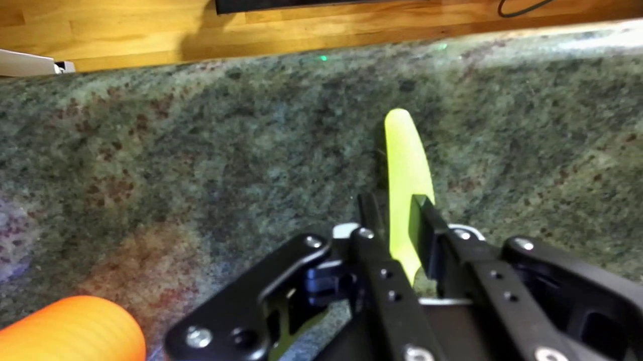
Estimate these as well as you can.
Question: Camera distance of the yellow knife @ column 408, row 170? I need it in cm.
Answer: 16.9cm

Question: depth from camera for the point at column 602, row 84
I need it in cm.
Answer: 17.0cm

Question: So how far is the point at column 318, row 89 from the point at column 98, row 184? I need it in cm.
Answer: 11.5cm

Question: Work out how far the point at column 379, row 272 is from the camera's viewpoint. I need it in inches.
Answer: 3.9in

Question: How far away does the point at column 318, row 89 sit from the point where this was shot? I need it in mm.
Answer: 169mm

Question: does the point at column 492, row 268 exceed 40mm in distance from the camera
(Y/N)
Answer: Y

